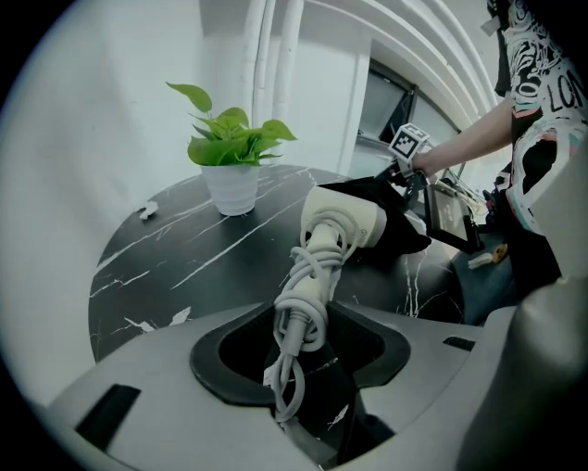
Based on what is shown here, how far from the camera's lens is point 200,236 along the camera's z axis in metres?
0.207

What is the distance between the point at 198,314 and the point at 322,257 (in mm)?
139

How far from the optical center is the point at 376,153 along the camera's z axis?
138.8 cm

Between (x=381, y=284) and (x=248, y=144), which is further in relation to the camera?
(x=248, y=144)

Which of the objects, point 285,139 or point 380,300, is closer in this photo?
point 380,300

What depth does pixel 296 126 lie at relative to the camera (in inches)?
30.53

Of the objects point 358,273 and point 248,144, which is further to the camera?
point 248,144

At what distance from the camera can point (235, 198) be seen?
0.228 m

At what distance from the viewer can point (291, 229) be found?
9.46 inches

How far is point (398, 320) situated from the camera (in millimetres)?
56

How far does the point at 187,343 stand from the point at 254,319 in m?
0.035

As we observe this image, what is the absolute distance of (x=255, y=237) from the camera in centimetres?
21.7

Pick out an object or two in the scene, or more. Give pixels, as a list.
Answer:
- bag [392, 222]
- dryer [341, 222]

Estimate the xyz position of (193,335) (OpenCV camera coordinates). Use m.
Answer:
(-0.045, 0.044, 0.047)

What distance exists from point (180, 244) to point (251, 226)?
0.122 metres

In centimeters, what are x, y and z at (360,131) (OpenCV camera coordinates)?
(78.1, -123.3, 133.2)

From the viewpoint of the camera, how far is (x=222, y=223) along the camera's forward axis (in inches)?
9.36

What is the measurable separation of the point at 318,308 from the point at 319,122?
3.656ft
